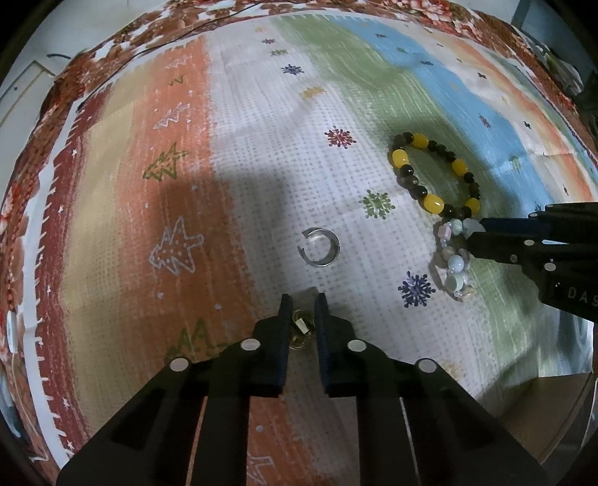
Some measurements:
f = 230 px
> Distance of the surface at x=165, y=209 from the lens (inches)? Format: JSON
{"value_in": 5.3}
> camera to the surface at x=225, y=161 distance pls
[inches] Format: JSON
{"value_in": 5.7}
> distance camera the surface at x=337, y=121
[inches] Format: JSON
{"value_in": 6.3}
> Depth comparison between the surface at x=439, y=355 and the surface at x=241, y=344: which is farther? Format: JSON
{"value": "surface at x=439, y=355"}
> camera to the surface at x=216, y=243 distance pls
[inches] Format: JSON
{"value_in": 5.0}
